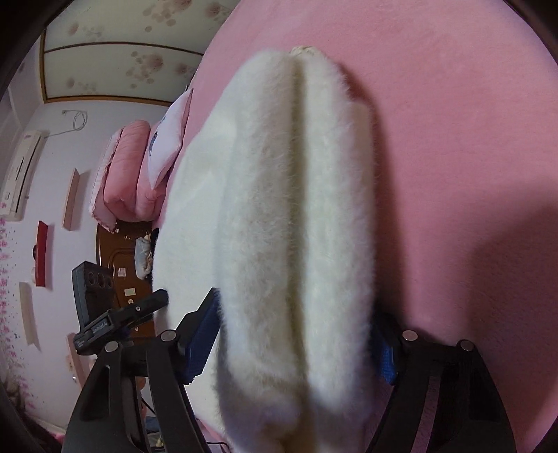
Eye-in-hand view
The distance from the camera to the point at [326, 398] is 6.7 centimetres.
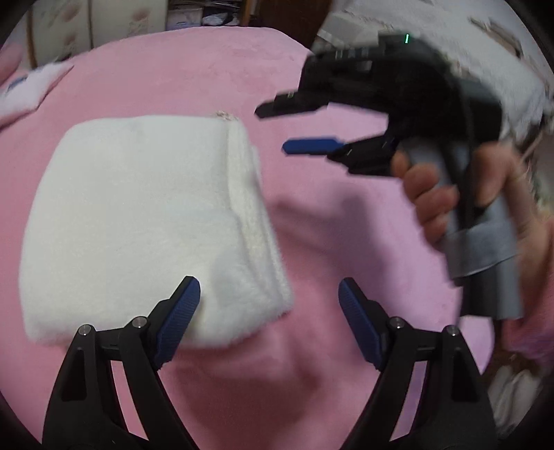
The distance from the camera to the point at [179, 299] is 9.1 centimetres.
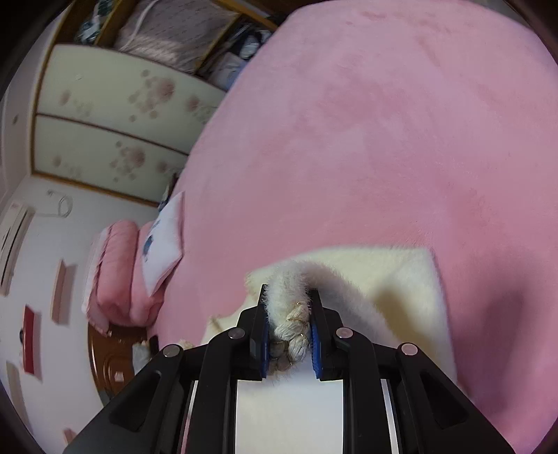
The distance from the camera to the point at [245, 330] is 7.5 centimetres.
